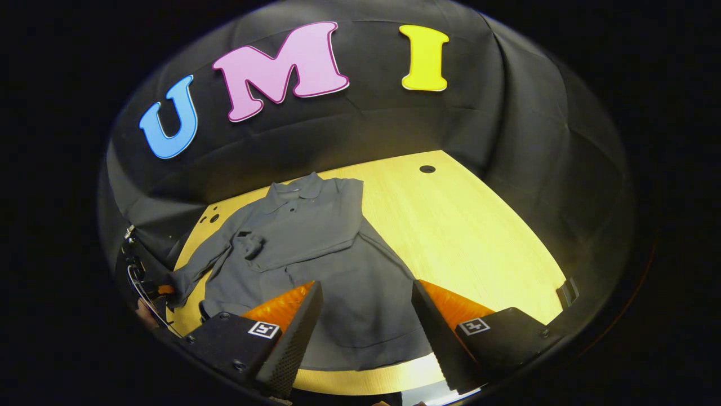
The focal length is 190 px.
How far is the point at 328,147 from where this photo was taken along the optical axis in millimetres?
579

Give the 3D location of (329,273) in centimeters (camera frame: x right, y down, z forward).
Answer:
(-6.1, 14.3, 32.3)

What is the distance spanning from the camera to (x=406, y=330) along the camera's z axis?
0.212m

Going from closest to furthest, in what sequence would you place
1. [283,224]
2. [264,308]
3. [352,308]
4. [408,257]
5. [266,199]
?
[264,308] < [352,308] < [408,257] < [283,224] < [266,199]

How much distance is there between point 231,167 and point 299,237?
43.4 cm

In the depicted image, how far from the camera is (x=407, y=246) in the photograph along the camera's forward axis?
13.98 inches

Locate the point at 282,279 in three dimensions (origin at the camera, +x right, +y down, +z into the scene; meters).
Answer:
(-0.157, 0.161, 0.309)

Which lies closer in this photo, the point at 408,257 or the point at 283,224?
the point at 408,257

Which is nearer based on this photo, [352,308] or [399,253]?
[352,308]

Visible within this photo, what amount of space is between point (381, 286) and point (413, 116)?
22.75 inches

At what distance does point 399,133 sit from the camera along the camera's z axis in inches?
23.11

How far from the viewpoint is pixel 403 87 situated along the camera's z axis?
0.425 metres

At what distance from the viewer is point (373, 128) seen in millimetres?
547

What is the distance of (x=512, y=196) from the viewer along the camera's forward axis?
55.3 cm

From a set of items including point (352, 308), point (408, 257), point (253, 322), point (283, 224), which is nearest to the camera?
point (253, 322)

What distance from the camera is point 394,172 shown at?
1.977 ft

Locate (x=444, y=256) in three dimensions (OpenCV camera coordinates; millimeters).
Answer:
(161, 109, 316)

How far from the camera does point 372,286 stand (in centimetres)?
29.0

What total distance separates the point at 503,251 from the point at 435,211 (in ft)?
0.671

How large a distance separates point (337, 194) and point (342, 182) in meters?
0.052

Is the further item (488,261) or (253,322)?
(488,261)

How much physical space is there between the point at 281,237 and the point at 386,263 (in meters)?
0.268

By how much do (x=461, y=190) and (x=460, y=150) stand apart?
11.83 inches
